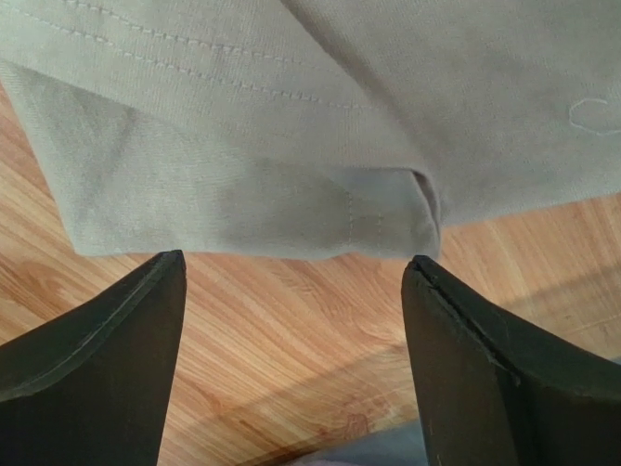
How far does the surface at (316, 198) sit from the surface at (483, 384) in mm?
about 91 mm
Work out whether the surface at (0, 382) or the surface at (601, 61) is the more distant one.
the surface at (601, 61)
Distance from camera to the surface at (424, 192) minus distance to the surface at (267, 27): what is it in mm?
about 35 mm
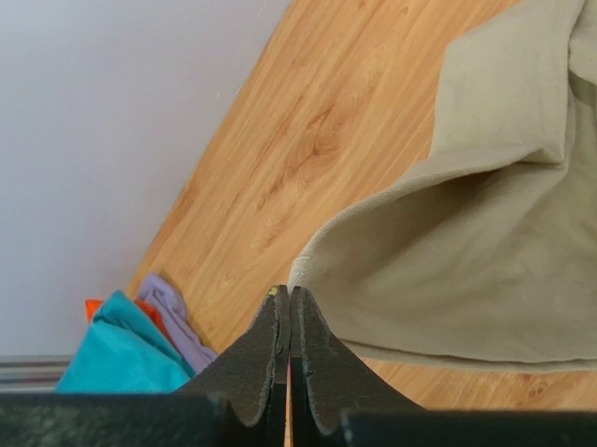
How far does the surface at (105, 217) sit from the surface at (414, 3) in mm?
about 408 mm
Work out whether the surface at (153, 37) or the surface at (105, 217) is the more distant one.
the surface at (105, 217)
